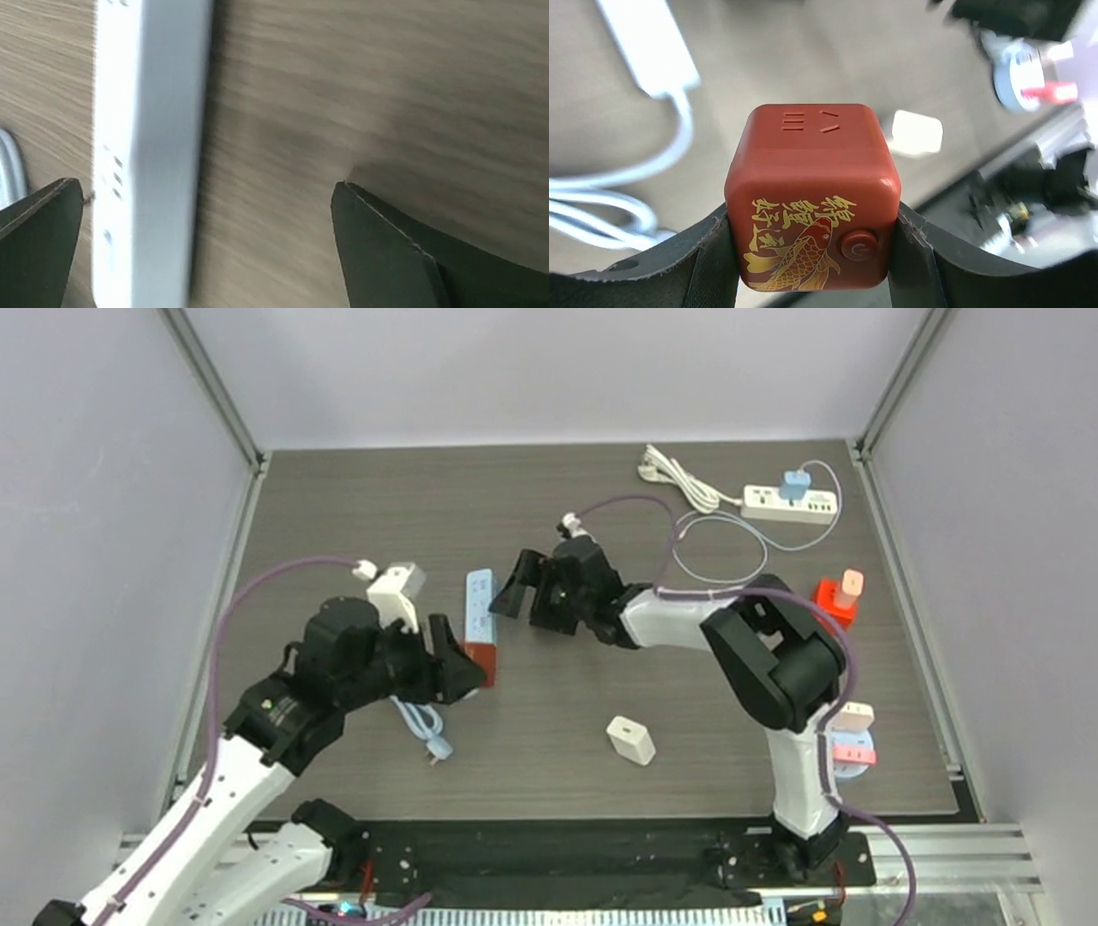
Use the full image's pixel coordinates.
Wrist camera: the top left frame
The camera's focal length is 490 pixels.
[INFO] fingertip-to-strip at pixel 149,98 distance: 3.9 centimeters
